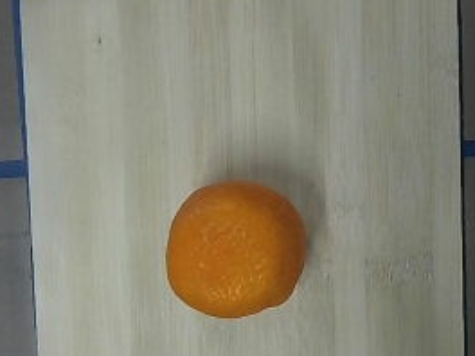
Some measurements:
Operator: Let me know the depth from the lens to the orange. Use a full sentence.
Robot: The picture puts the orange at a depth of 41.2 cm.
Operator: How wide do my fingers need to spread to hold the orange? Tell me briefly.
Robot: For the orange, the width is 7.2 cm.
